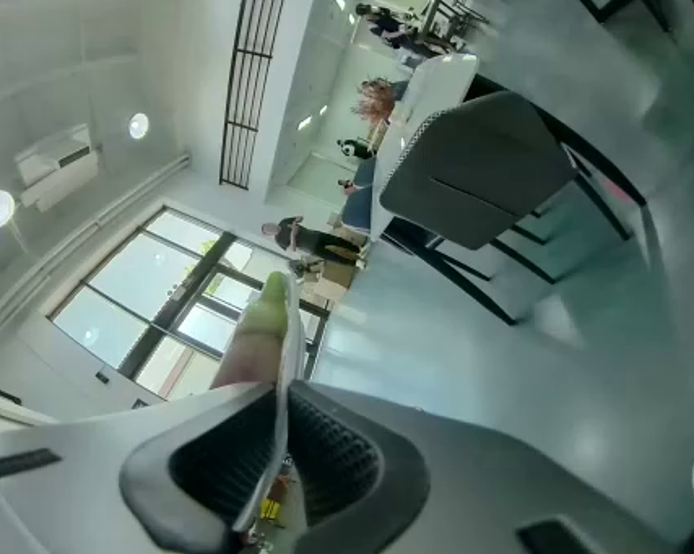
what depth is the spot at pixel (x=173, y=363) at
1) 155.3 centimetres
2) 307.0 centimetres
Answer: 2
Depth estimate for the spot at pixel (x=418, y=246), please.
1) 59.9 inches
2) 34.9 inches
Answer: 2
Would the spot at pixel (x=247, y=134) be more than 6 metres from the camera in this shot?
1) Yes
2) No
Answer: 2
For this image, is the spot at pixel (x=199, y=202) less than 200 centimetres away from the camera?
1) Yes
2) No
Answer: 2
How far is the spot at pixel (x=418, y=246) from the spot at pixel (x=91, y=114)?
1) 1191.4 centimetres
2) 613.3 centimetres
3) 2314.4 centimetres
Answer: 2
